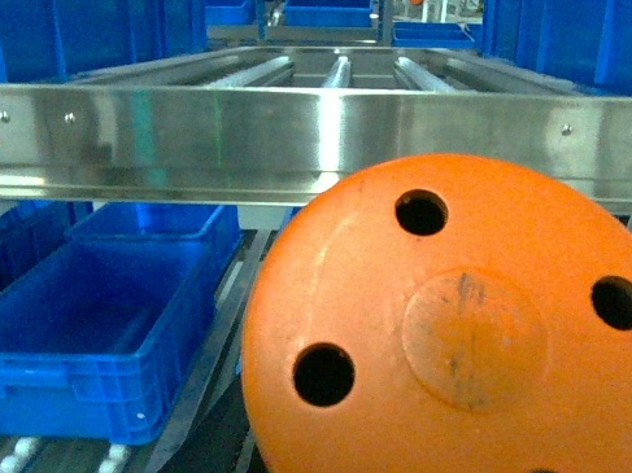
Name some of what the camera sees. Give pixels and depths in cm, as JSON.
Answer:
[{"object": "orange cap", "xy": [473, 347], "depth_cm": 7.0}]

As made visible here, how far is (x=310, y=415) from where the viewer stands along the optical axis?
70 mm

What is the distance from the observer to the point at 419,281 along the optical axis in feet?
0.245

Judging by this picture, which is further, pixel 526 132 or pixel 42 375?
pixel 42 375

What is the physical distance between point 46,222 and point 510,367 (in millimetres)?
1448

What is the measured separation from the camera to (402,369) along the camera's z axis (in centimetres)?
7.1

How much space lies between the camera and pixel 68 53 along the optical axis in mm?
589

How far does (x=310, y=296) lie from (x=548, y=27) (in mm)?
732

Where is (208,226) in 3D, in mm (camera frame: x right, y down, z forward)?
(-238, -22, 1172)

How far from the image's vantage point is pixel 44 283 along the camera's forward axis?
3.402ft

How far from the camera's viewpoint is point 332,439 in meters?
0.068

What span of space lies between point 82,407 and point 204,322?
317mm

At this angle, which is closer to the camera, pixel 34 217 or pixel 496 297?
pixel 496 297

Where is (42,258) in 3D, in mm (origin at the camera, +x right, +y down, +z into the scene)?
(-674, 55, 1313)

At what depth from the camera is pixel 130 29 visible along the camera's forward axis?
75.2 centimetres

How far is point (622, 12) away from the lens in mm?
478

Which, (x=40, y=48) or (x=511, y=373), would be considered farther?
(x=40, y=48)
